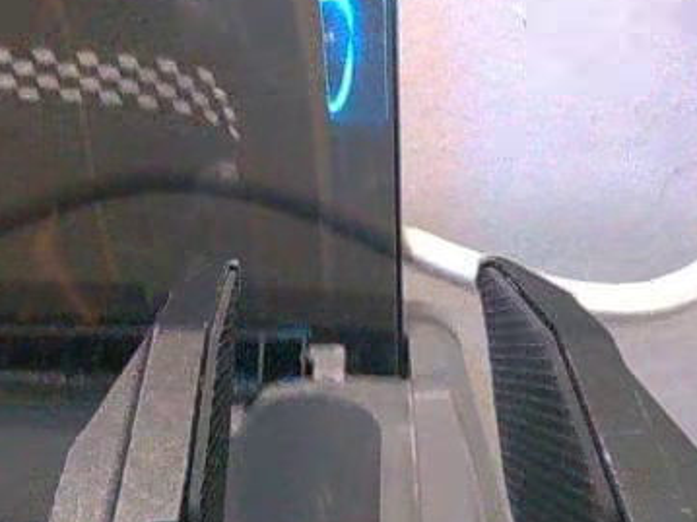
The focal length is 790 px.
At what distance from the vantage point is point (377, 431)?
10.73 inches

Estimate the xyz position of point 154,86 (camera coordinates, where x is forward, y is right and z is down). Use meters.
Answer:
(0.363, -0.093, -0.083)

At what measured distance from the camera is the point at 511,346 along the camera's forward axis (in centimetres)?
10.4

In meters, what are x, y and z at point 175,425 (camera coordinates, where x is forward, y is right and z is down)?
(0.079, -0.017, 0.016)

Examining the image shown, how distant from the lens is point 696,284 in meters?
0.41

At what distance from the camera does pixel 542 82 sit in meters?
0.54

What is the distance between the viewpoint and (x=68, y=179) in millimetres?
375

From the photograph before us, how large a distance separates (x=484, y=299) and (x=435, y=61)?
1.478ft

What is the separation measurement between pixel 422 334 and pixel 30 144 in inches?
8.36

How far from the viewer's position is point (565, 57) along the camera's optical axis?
53.5cm

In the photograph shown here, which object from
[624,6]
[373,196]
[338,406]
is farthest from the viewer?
[624,6]

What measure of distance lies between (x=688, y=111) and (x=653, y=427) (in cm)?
50.6

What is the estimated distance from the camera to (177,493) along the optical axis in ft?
0.24

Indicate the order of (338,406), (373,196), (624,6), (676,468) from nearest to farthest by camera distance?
(676,468) < (338,406) < (373,196) < (624,6)

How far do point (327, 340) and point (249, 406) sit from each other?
0.05 m

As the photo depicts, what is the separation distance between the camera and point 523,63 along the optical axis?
0.54 metres

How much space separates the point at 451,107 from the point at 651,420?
18.79 inches

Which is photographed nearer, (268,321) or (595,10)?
(268,321)

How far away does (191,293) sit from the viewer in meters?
0.10

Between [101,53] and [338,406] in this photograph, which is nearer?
[338,406]

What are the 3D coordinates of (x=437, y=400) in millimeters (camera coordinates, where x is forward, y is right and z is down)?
(297, 32, 50)

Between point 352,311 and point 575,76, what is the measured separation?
0.915ft

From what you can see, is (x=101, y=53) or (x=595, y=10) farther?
(x=595, y=10)
